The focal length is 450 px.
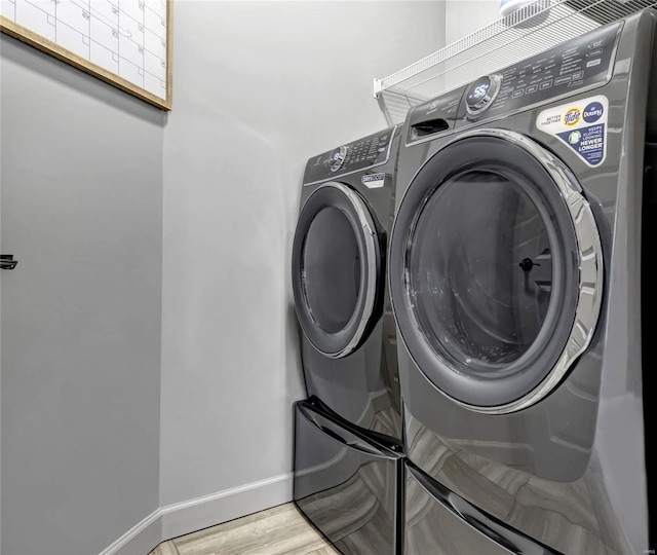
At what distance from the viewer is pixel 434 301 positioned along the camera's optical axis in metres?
1.10

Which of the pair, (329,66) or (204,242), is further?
(329,66)

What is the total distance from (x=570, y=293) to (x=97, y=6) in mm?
1331

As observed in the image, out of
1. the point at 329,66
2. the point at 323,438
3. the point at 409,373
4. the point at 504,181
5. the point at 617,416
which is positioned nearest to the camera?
the point at 617,416

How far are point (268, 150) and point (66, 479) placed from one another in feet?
4.01

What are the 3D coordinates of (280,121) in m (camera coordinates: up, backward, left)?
(0.60, -1.72, 0.18)

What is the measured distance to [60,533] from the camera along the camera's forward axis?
3.64 ft

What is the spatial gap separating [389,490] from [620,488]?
63cm

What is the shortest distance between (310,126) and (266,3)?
470 mm

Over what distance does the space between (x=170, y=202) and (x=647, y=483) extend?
1.41 m

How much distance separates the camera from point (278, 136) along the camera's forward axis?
1719 mm

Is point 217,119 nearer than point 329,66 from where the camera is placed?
Yes

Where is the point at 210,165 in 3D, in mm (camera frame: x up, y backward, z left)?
(388, -1558, 410)

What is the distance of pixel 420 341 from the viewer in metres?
1.07

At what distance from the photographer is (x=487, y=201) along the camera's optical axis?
0.98 m

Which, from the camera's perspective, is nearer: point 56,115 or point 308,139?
point 56,115

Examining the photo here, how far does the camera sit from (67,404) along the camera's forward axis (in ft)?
3.70

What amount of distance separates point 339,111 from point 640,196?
138 centimetres

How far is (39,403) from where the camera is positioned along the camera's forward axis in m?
1.06

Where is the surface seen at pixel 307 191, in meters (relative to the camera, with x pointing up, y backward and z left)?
(0.33, -1.70, 0.08)

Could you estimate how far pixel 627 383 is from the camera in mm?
735

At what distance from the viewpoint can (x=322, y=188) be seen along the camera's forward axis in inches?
59.5

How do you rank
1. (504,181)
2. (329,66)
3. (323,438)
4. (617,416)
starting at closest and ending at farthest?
(617,416) → (504,181) → (323,438) → (329,66)
